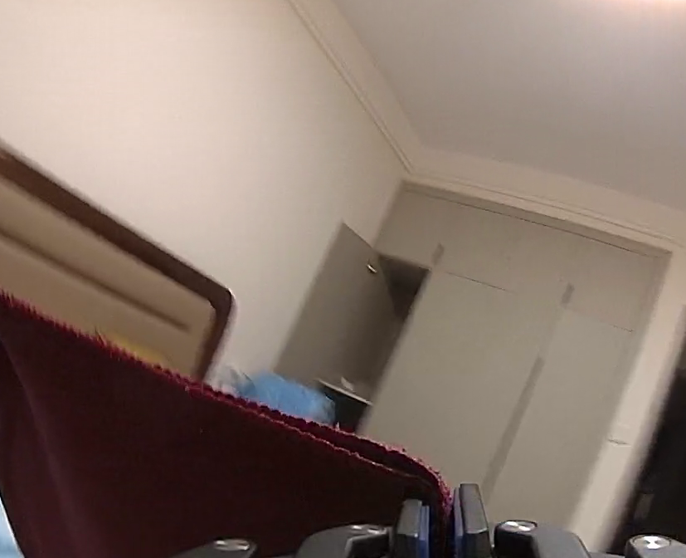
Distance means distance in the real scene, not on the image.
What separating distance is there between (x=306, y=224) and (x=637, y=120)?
184.7cm

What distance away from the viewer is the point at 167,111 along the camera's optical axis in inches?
98.39

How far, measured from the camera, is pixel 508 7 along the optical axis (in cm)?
245.2

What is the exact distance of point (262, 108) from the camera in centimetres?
294.3

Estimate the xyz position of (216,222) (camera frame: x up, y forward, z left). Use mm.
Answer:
(274, 2912, 611)

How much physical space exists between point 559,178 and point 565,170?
14.9cm

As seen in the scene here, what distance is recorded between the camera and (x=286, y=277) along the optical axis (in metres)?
3.442

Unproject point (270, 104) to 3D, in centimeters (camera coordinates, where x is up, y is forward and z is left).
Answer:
(86.7, 297.1, 37.8)

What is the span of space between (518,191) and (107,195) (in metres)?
2.459

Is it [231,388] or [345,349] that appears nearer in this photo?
[231,388]

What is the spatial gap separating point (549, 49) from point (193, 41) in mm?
1575

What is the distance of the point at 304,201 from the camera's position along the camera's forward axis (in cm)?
338.6

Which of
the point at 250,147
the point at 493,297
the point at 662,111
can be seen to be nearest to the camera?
the point at 662,111

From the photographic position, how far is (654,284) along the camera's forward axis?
313.1 centimetres

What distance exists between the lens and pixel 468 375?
338.2 centimetres

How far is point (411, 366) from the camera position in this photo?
11.671 feet

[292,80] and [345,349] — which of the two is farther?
[345,349]

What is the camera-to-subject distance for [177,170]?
2.636 metres

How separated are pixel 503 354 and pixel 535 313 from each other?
0.300 meters

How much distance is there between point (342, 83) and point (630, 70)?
1577mm

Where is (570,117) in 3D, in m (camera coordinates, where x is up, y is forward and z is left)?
(0.868, 2.982, -1.150)

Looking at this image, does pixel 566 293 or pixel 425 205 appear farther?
pixel 425 205

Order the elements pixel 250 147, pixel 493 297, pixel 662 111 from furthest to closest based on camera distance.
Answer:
1. pixel 493 297
2. pixel 250 147
3. pixel 662 111
